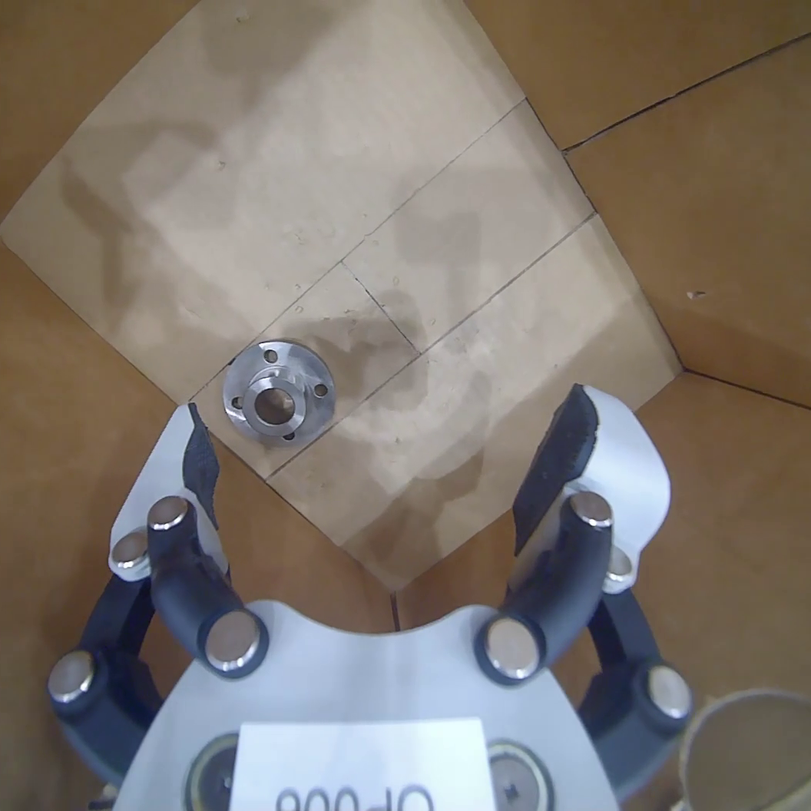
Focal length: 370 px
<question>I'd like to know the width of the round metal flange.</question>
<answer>Approximately 5.7 cm.</answer>
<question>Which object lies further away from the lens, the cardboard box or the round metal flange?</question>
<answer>I think the round metal flange.</answer>
